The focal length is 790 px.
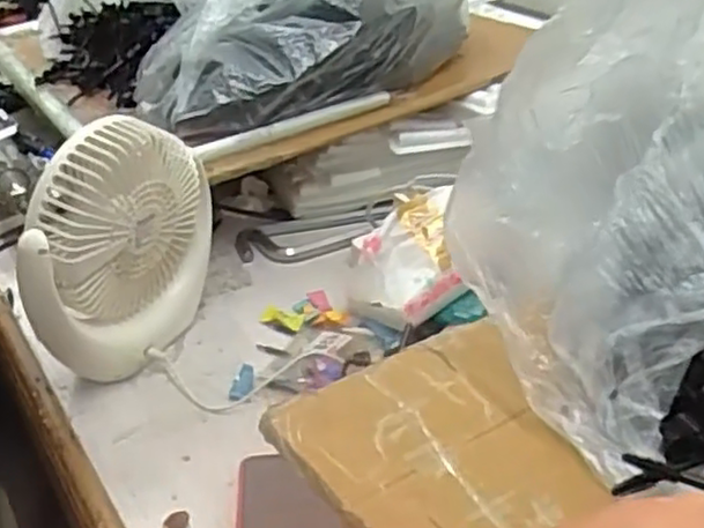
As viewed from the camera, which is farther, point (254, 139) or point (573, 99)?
point (254, 139)

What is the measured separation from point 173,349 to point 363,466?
338 mm

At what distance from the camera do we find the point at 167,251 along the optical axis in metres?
0.70

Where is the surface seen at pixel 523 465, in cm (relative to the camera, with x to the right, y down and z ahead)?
(9.0, 10.6, 42.4)

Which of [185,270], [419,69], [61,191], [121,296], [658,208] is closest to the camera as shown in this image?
[658,208]

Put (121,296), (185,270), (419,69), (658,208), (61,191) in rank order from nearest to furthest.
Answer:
(658,208) < (61,191) < (121,296) < (185,270) < (419,69)

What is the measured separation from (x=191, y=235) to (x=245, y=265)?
12.0cm

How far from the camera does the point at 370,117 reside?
87.7cm

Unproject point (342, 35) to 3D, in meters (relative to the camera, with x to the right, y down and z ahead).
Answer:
(-0.010, -0.238, 0.810)

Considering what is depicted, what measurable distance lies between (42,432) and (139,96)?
1.411 ft

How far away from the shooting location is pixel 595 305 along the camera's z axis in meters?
0.44

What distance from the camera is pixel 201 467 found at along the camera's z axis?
1.978 ft

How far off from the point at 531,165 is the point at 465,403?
0.14 meters

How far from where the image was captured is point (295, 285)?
0.80 m

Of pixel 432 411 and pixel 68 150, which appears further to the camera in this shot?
pixel 68 150

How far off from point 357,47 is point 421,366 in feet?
1.46

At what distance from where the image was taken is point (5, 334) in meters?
0.75

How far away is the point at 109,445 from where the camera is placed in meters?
0.62

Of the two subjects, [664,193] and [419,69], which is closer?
[664,193]

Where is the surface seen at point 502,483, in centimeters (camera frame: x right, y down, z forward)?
(7.6, 11.2, 41.2)

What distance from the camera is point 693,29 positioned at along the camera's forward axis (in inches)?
18.90

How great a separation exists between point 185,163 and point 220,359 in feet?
0.59

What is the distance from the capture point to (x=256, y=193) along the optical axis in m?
0.98
